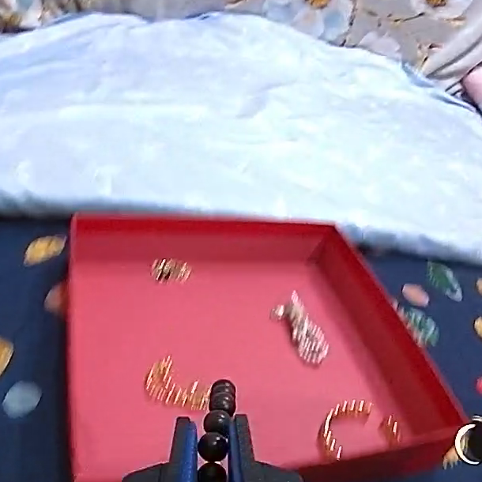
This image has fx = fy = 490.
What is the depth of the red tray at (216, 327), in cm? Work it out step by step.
Physical span ≈ 25.1 cm
Edges: (67, 365), (411, 335)
Apparent span = √((411 - 67)² + (365 - 335)²) = 345 px
Depth = focal length · physical span / apparent span = 490 · 25.1 / 345 = 35.6 cm
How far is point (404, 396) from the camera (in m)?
0.339
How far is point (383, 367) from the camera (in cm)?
36.5
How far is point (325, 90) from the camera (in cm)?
87.8
